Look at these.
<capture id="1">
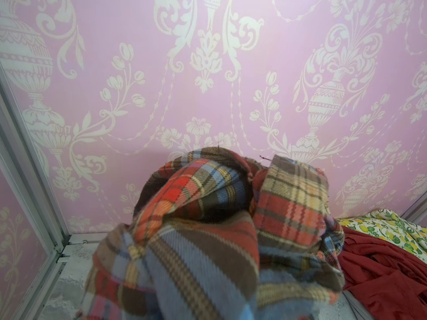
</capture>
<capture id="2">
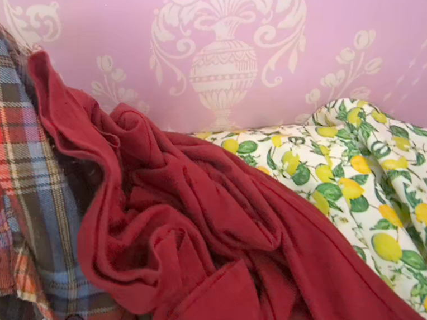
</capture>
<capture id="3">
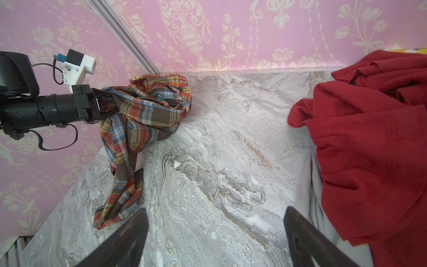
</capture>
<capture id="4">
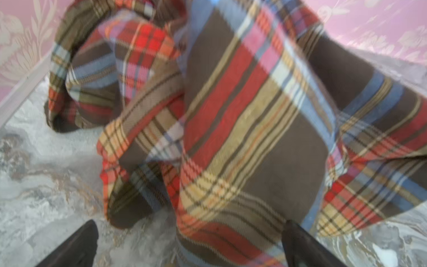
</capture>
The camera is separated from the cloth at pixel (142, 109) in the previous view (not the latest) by 34.5 centimeters.
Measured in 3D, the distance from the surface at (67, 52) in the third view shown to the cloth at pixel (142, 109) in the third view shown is 41.8 centimeters.
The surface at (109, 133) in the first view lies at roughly 37.1 centimeters from the camera.
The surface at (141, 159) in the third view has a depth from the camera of 44.4 centimeters.
